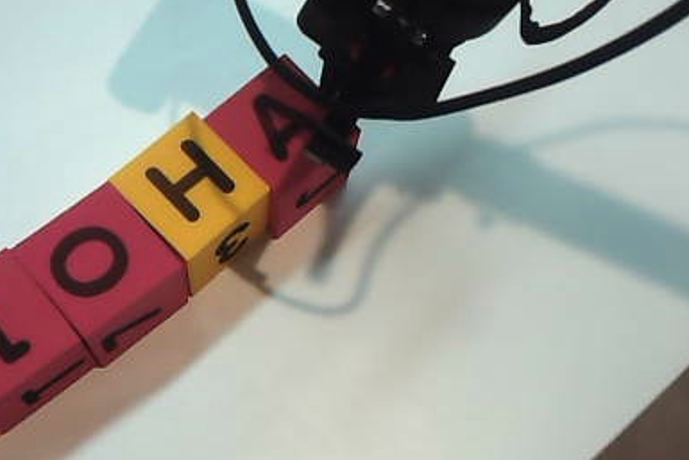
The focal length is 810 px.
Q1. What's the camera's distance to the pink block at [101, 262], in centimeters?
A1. About 31.8 cm

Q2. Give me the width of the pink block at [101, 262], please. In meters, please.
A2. About 0.046 m

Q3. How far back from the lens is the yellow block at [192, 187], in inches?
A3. About 13.0 in

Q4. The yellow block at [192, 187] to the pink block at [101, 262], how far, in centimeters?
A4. About 4.8 cm

